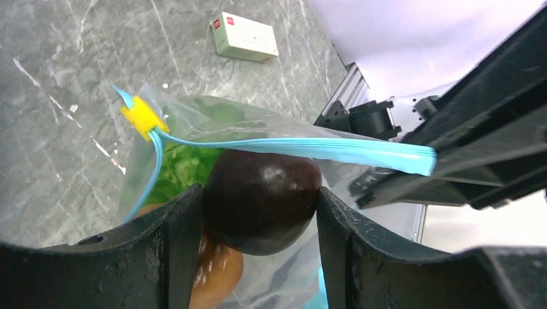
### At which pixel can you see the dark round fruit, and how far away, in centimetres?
(261, 199), 12.4 cm

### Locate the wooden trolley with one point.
not visible

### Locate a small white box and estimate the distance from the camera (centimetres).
(245, 37), 44.7 cm

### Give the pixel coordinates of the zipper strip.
(290, 147)

